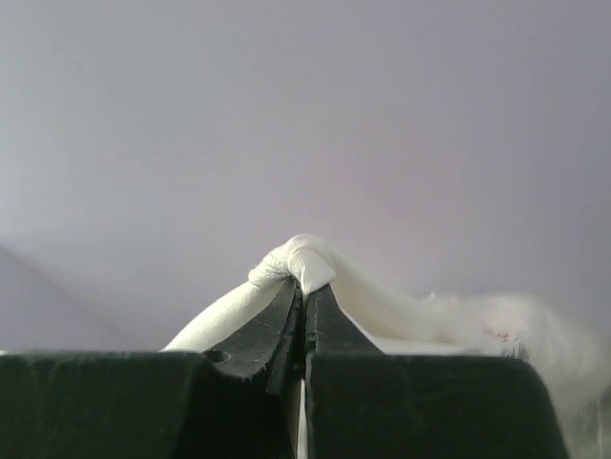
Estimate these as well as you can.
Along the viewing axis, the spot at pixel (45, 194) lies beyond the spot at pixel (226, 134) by 132 millimeters.
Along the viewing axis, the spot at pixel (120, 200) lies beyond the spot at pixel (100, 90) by 121 millimeters.
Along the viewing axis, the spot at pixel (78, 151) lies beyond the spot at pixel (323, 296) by 542 millimeters.
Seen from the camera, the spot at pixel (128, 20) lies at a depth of 523 millimeters.
